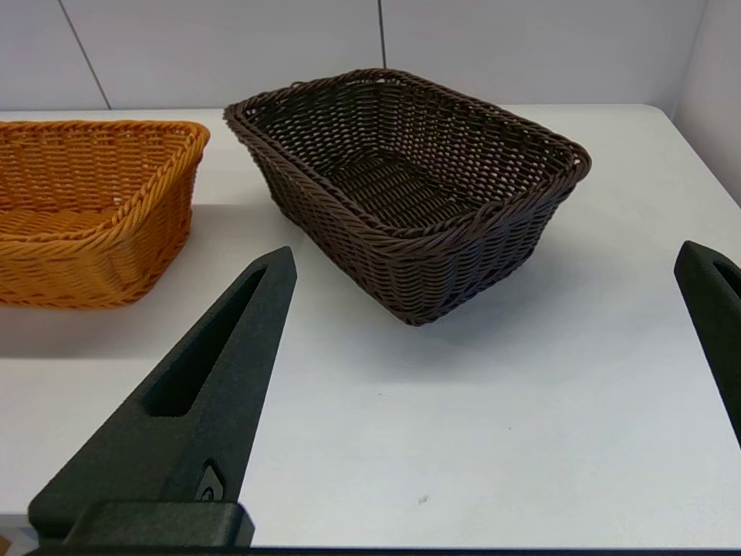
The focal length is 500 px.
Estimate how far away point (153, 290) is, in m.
0.428
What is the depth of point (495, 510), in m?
0.277
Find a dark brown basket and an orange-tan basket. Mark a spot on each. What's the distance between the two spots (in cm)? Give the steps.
Dark brown basket: pixel (422, 182), depth ≈ 52.5 cm
Orange-tan basket: pixel (69, 190), depth ≈ 48.7 cm
Gap across the image ≈ 34.8 cm
Depth gap = 52.5 - 48.7 = 3.8 cm
Total distance = √(gap across the image² + depth gap²) = √(34.8² + 3.8²) = 35.0 cm
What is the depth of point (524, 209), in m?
0.340
